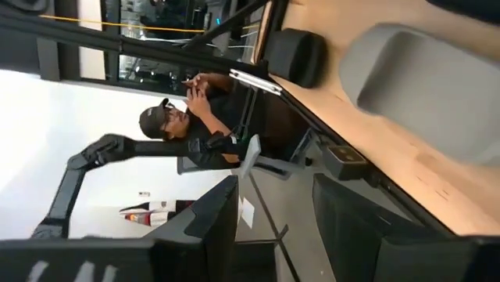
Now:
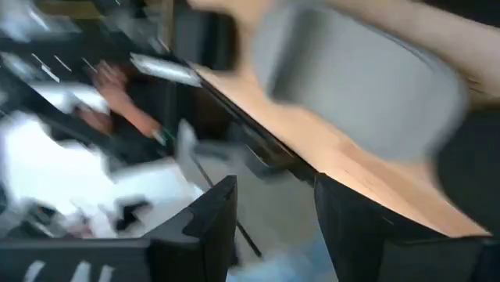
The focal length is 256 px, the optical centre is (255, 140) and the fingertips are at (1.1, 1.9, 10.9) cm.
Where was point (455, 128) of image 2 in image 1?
out of view
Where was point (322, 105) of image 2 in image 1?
[403, 116]
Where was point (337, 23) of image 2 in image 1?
[428, 45]
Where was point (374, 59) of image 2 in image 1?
[462, 78]
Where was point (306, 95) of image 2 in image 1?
[389, 108]
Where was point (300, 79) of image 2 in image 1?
[384, 93]
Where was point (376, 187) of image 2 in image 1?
[451, 196]
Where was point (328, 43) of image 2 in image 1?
[417, 62]
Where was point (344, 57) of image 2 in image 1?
[431, 75]
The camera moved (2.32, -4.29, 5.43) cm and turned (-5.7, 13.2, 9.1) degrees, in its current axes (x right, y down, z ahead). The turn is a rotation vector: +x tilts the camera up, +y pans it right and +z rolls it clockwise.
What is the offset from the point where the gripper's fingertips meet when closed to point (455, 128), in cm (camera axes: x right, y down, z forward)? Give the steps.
Same point in image 1: out of view, so can't triangulate
Estimated depth ≈ 17.2 cm
Right of the camera ≈ 13.6 cm
Down from the camera ≈ -0.8 cm
From the fingertips = (right, down, depth) - fingertips = (13.6, -0.8, 17.2) - (1.1, 1.9, 10.9) = (12.5, -2.7, 6.3) cm
Between the fingers? no
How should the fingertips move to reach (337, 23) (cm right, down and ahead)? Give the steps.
Same point in image 1: (428, 45)
Lens distortion: small
Without the rotation = (428, 45) rotated by (5.7, -13.2, -9.1) degrees = (341, 7)
Shift in y = 7 - 23 = -16 px
Pixels from centre = 7 - 140 = -133 px
Depth = (focal length * move down - pixels from centre * move ahead) / shift = (256 * (-4.29) - (-133) * 5.43) / (-16) = (-1098.24 - (-722.19)) / (-16) = -376.05 / (-16) = 23.5 cm
Right of the camera = (x - centre x) * depth / focal length = (337 - 255) * 23.5 / 256 = 7.5 cm
Down from the camera = (y - centre y) * depth / focal length = (23 - 140) * 23.5 / 256 = -10.7 cm
From the fingertips = (right, down, depth) - fingertips = (7.5, -10.7, 23.5) - (1.1, 1.9, 10.9) = (6.4, -12.6, 12.6) cm
Between the fingers? no
